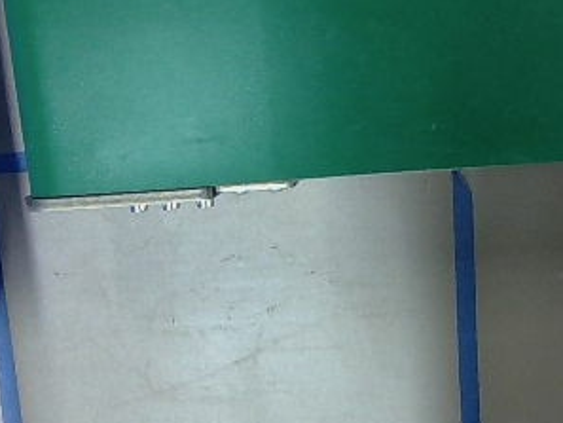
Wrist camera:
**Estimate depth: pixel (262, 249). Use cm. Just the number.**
45.1

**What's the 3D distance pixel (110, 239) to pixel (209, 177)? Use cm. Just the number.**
10.7

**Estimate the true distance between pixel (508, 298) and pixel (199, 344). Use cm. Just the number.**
16.0

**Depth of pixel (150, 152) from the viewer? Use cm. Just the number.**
37.5

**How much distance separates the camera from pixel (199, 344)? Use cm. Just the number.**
46.4

